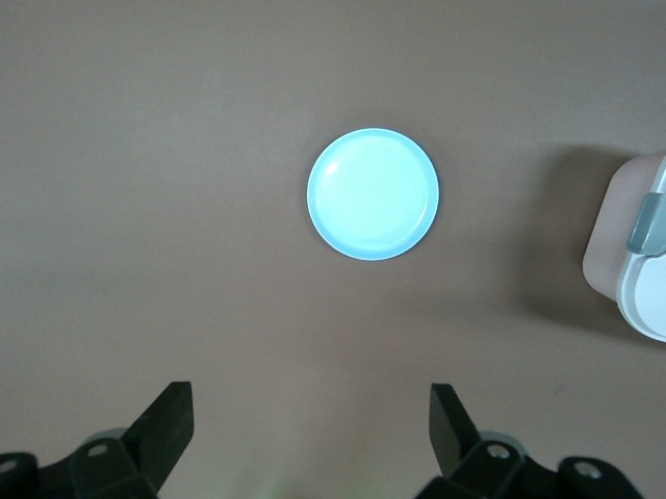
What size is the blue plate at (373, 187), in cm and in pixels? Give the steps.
Physical span ≈ 18.6 cm
Edges: (307, 194), (438, 194)
Span in the image = 438 - 307 = 131 px
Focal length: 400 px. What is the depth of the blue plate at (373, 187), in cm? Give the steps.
Distance = focal length × physical span / span in the image = 400 × 18.6 / 131 = 56.8 cm
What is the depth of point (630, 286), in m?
0.436
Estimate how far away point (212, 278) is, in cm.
63.0
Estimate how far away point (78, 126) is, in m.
0.609
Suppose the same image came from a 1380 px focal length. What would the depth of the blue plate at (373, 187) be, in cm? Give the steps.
Distance = focal length × physical span / span in the image = 1380 × 18.6 / 131 = 195.9 cm
